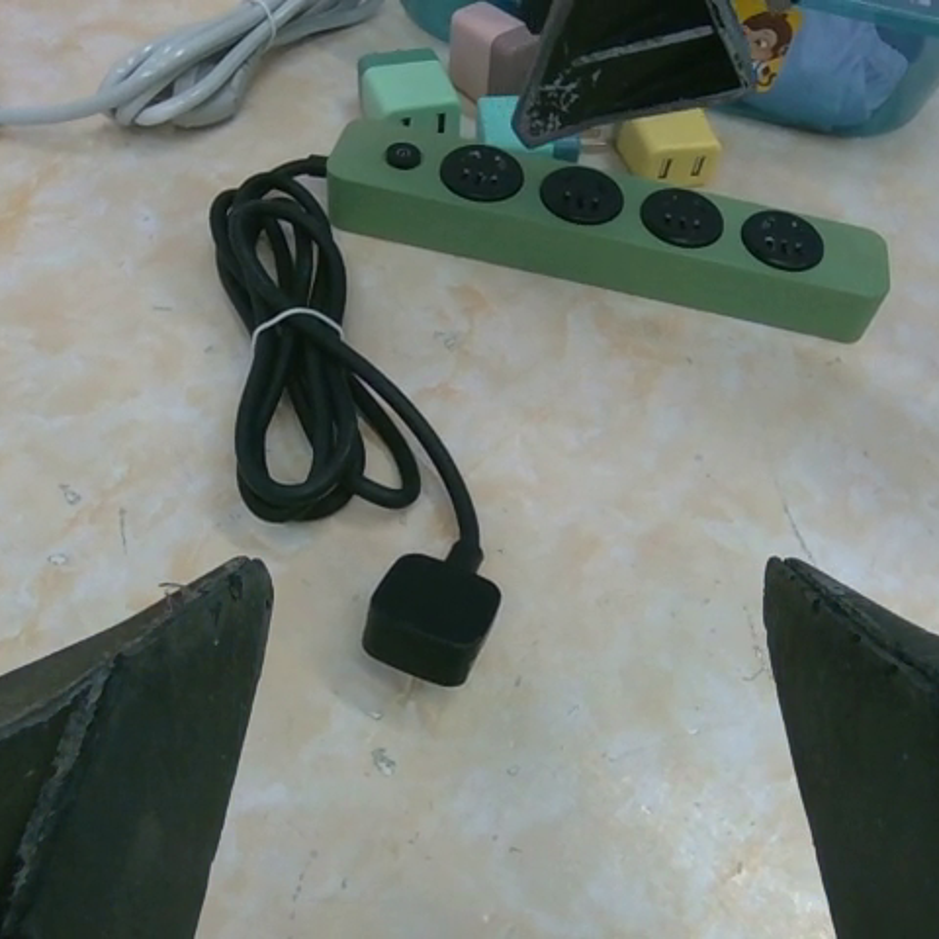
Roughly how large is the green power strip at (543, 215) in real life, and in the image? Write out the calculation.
Real size ≈ 24.5 cm
Edges: (329, 167), (886, 292)
Size in the image = √((886 − 329)² + (292 − 167)²) = 571 px
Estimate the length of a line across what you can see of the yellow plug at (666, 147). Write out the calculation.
Real size ≈ 5.1 cm
Edges: (617, 147), (720, 147)
Size in the image = 720 − 617 = 103 px
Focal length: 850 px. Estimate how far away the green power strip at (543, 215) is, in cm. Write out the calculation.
Depth = focal length × real size ÷ size in the image = 850 × 24.5 ÷ 571 = 36.5 cm
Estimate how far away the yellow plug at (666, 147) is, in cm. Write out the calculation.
Depth = focal length × real size ÷ size in the image = 850 × 5.1 ÷ 103 = 42.1 cm
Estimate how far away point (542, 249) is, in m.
0.369
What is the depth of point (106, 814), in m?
0.091
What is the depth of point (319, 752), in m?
0.256
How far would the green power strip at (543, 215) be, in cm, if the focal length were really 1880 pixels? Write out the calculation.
Depth = focal length × real size ÷ size in the image = 1880 × 24.5 ÷ 571 = 80.7 cm
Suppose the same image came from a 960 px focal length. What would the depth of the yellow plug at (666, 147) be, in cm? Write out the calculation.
Depth = focal length × real size ÷ size in the image = 960 × 5.1 ÷ 103 = 47.5 cm
